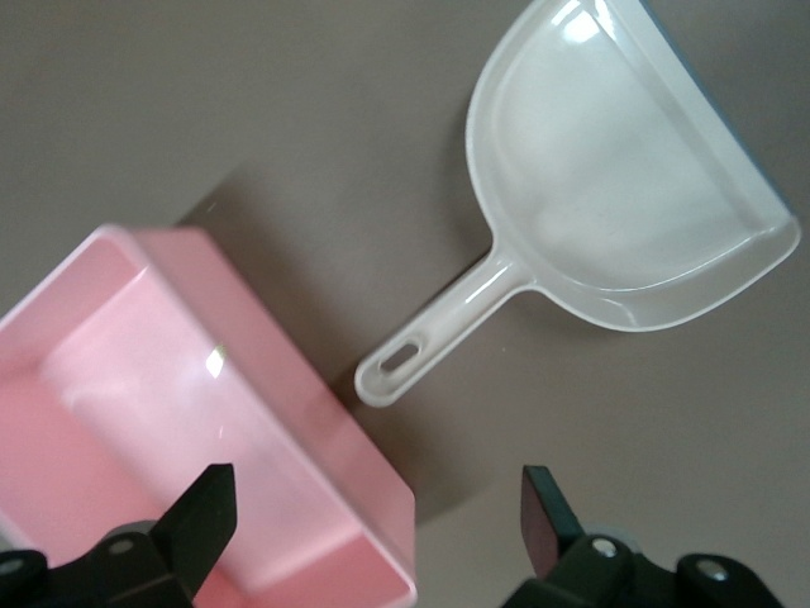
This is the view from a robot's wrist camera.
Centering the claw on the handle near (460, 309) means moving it 4.4 centimeters right and 4.7 centimeters up.
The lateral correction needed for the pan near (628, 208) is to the right.
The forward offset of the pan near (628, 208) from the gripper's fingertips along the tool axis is 19.3 centimeters.
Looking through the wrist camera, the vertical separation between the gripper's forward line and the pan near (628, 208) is 11.7 centimeters up.
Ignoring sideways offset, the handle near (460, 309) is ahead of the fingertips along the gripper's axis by 17.0 centimeters.
